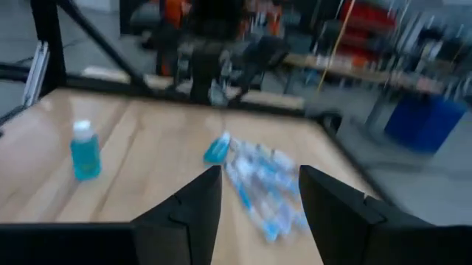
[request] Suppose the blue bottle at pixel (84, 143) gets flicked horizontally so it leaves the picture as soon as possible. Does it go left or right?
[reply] left
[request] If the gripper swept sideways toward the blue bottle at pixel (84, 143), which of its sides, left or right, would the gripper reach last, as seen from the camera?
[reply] left
